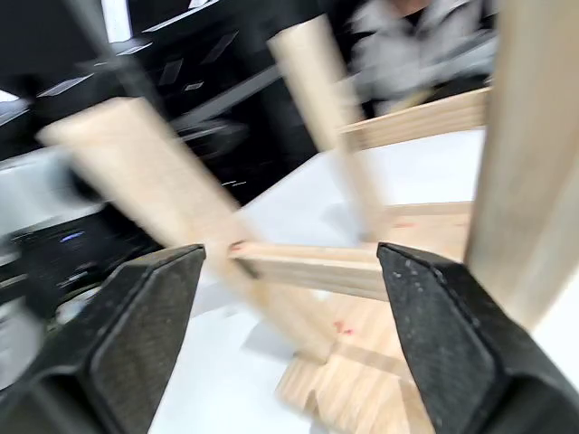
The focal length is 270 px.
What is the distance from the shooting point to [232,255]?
0.523 feet

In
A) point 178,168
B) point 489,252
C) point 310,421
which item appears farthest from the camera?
point 310,421

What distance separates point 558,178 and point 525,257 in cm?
2.8

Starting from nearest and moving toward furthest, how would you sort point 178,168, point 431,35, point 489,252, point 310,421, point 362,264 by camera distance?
point 489,252 < point 362,264 < point 178,168 < point 310,421 < point 431,35

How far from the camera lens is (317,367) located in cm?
23.4

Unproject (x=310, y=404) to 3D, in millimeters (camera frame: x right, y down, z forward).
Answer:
(17, 133, 214)

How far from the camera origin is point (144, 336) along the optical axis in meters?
0.063

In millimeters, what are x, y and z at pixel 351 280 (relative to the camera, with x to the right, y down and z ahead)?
(29, 22, 128)

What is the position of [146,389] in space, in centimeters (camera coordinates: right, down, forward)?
(-3.3, 3.6, 6.4)

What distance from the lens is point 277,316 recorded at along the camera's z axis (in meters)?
0.190

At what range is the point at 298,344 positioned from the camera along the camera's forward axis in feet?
0.706

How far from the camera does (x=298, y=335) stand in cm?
20.6

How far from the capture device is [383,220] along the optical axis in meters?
0.306

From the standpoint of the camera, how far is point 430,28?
0.881 m

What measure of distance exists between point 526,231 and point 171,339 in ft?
0.342

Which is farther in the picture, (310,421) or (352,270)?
(310,421)

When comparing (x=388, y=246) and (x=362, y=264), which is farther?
(x=362, y=264)

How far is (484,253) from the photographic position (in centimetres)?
9.1

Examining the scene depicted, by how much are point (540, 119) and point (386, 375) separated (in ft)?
0.637

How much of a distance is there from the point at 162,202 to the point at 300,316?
125 millimetres

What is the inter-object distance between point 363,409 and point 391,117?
0.745 ft

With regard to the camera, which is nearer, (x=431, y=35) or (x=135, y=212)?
(x=135, y=212)
